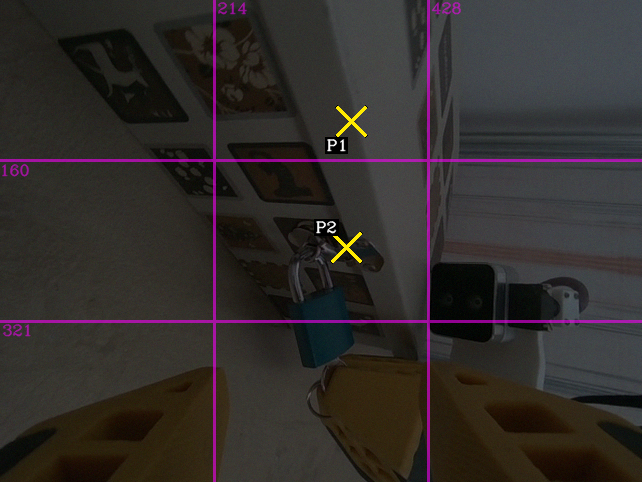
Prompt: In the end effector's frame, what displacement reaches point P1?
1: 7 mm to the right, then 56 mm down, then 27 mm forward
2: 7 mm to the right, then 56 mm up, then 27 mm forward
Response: 2

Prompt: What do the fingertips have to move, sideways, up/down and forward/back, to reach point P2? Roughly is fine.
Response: 9 mm to the right, then 8 mm up, then 55 mm forward

